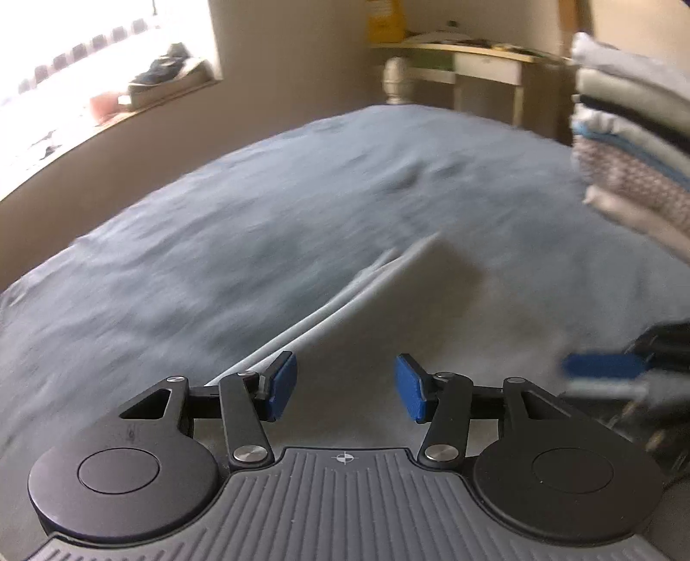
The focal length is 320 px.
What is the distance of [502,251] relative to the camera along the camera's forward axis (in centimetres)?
30.5

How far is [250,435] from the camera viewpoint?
6.7cm

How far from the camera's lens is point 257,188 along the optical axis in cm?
46.2

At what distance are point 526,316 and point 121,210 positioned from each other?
4.317ft

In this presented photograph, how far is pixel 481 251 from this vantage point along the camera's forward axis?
1.008ft

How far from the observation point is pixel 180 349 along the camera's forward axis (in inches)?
10.00

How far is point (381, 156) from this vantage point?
19.37 inches

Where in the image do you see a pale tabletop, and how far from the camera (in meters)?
(483, 52), 0.882 meters

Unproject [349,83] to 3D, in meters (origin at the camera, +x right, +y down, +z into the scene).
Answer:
(0.015, -0.944, 1.315)

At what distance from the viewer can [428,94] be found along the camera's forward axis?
1.219 meters

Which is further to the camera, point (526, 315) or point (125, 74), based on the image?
point (125, 74)

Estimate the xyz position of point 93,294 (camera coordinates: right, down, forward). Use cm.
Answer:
(-32.8, 1.1, 32.9)

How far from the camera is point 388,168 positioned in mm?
453

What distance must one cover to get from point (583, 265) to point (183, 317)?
16.07 inches

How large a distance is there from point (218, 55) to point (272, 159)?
2.842 ft

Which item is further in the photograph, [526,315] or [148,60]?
[148,60]

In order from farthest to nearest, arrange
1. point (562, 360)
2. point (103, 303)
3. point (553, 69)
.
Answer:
1. point (553, 69)
2. point (103, 303)
3. point (562, 360)

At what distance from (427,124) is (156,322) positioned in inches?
24.30
